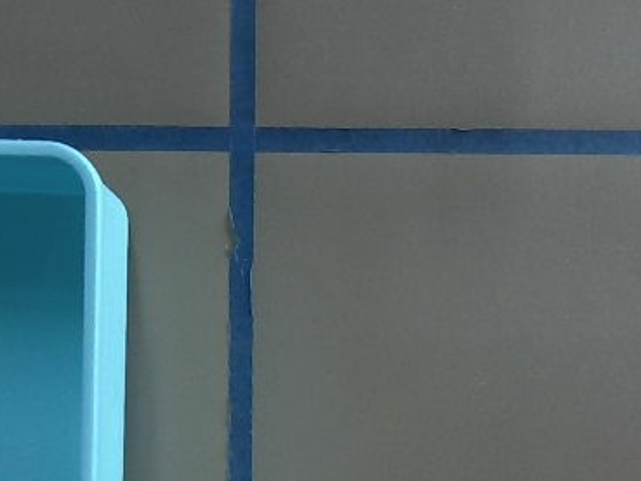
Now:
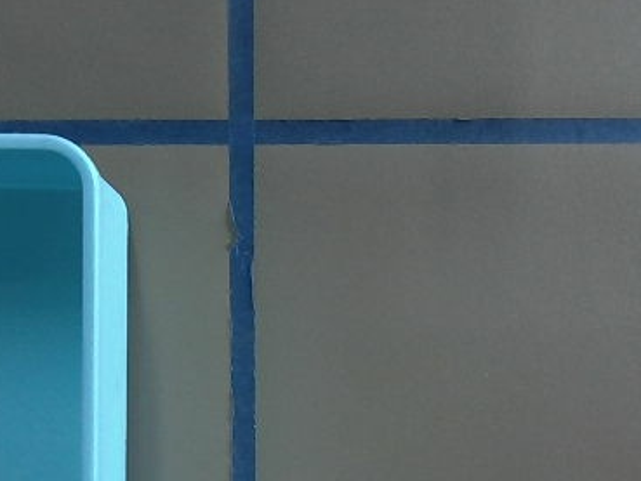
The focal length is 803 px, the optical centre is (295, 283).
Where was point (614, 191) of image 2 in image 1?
[611, 203]
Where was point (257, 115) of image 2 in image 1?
[258, 122]
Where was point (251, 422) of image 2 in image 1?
[248, 428]
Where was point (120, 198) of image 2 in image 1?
[121, 204]
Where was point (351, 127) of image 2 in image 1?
[351, 136]
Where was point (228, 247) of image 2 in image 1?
[227, 253]
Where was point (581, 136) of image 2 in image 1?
[579, 147]
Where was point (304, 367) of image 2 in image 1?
[302, 373]
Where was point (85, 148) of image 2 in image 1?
[87, 154]
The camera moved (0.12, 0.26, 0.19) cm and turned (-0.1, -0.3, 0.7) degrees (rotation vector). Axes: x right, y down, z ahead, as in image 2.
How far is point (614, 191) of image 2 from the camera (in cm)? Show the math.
Match in image 1: (611, 203)
Lens distortion: small
Without the rotation = (611, 203) rotated by (0.1, 0.3, -0.7) degrees = (615, 198)
Parallax in y = 198 - 191 = 7 px, too small to triangulate
Estimated depth ≈ 33.1 cm
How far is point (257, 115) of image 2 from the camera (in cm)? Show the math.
Match in image 1: (258, 122)
Lens distortion: small
Without the rotation = (258, 122) rotated by (0.1, 0.3, -0.7) degrees = (260, 121)
Parallax in y = 121 - 115 = 6 px, too small to triangulate
Estimated depth ≈ 32.5 cm
